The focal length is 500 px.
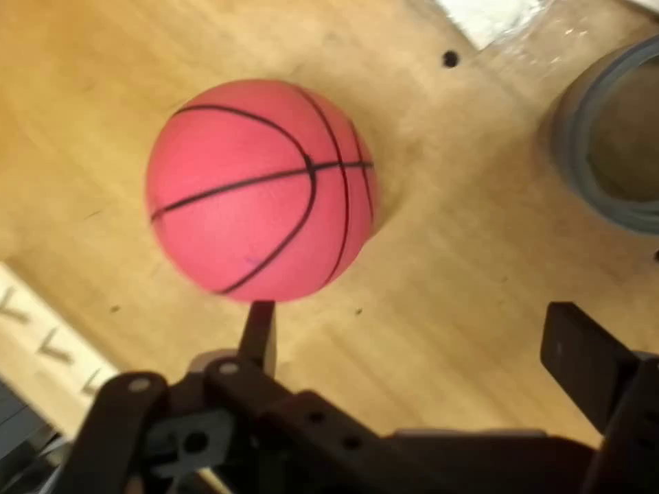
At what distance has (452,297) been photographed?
1.043 ft

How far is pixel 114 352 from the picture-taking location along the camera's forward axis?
1.314 feet

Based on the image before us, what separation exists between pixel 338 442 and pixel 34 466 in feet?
6.948

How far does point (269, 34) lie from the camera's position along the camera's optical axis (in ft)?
0.985

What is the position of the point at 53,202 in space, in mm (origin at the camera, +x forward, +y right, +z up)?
(374, -208, 33)

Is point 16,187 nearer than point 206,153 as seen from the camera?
No

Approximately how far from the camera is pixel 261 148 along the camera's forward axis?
20.5 cm

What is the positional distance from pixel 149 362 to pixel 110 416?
0.320 m

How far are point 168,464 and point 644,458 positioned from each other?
92 millimetres

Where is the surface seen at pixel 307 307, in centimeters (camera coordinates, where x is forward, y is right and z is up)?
(34.5, -1.6, -4.2)

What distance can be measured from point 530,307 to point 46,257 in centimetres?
35.5

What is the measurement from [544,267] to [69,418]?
39.8 cm

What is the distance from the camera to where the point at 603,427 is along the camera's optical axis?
0.133 m

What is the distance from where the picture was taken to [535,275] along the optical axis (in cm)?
30.1

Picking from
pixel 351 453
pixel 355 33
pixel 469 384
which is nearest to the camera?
pixel 351 453

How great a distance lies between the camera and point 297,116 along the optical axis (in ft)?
0.705

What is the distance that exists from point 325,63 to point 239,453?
24.0 centimetres

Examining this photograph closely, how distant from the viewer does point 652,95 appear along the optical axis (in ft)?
0.857

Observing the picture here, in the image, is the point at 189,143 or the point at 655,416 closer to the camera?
the point at 655,416

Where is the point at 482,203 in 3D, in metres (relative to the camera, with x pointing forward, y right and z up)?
(0.297, 0.089, 0.025)

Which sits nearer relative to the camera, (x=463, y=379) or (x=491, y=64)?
(x=491, y=64)

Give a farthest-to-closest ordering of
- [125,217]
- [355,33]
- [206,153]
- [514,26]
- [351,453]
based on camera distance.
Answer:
[125,217]
[355,33]
[514,26]
[206,153]
[351,453]

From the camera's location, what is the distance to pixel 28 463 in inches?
69.20
